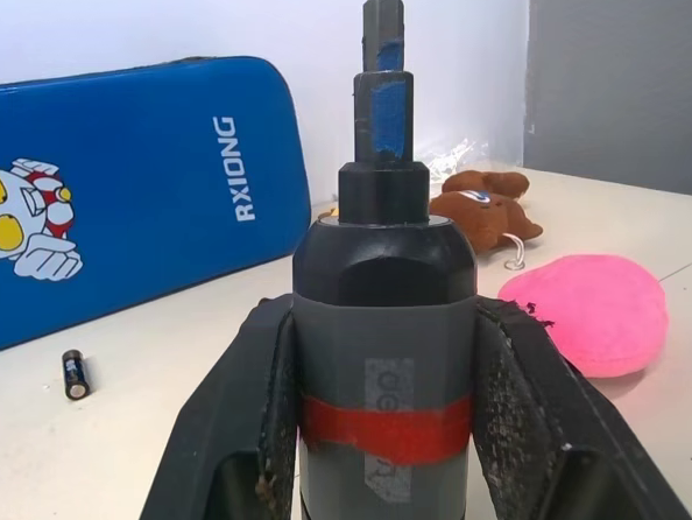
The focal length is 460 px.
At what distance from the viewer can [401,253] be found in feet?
0.249

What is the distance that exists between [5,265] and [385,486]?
0.390m

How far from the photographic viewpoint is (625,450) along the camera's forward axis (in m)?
0.060

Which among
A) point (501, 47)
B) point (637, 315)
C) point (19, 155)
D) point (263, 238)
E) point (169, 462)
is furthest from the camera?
point (501, 47)

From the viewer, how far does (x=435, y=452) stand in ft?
0.265

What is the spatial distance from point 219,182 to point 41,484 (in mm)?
273

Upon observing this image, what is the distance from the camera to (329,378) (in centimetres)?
8.1

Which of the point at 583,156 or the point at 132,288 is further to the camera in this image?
the point at 583,156

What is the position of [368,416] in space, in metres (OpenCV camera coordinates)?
(0.004, 0.027, 0.079)

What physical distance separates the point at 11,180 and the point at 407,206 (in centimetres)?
37.5

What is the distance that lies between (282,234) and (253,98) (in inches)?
5.36

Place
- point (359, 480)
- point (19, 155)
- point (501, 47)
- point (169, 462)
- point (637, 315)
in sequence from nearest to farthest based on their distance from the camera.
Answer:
point (169, 462), point (359, 480), point (637, 315), point (19, 155), point (501, 47)

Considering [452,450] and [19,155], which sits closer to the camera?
[452,450]

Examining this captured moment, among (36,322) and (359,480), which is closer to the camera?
(359,480)

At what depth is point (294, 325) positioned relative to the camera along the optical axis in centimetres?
8.7

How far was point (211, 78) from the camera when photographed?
399mm

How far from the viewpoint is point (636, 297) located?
0.245 m

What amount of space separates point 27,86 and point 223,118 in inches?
5.81

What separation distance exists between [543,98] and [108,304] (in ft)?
2.410

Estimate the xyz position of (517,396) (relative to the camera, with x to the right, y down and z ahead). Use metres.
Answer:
(0.025, 0.020, 0.067)

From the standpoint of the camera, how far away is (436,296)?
76 millimetres

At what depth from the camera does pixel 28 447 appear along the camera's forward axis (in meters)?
0.266

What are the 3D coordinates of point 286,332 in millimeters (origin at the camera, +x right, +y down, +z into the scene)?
(-11, 13, 82)
